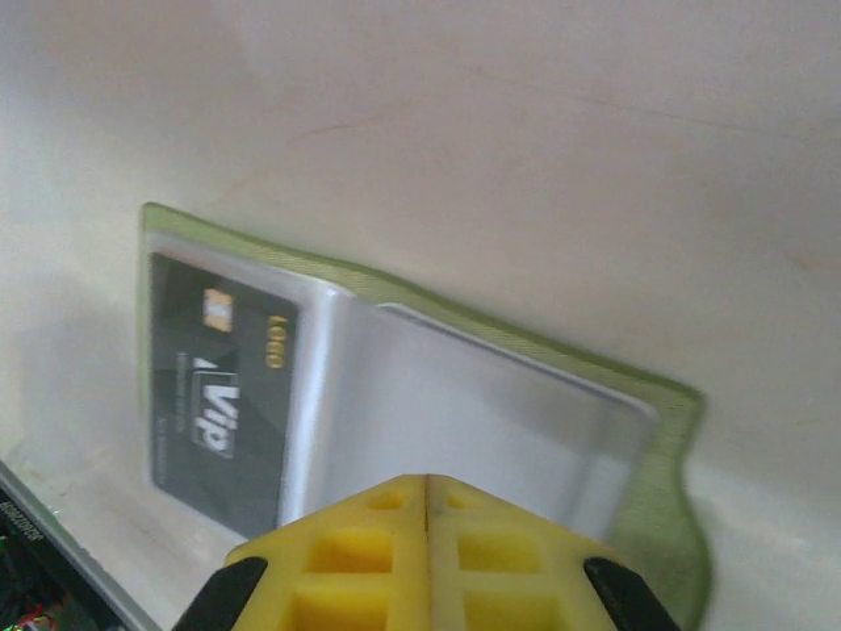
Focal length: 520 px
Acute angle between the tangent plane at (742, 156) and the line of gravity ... 90 degrees
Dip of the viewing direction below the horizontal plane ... 55 degrees
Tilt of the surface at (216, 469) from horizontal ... 6 degrees
